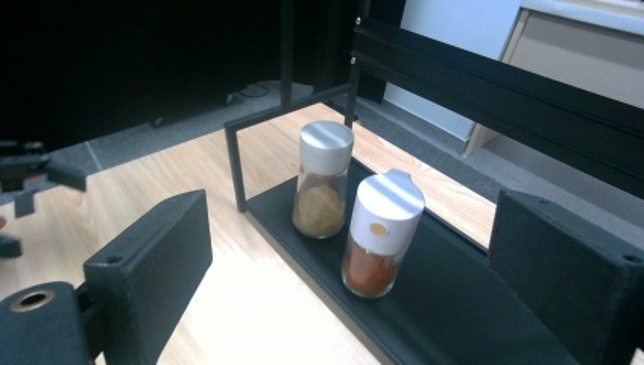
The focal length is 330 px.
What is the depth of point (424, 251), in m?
0.42
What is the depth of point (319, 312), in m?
0.37
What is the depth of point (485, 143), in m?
1.90
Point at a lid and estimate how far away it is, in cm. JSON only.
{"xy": [325, 134], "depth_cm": 35.2}
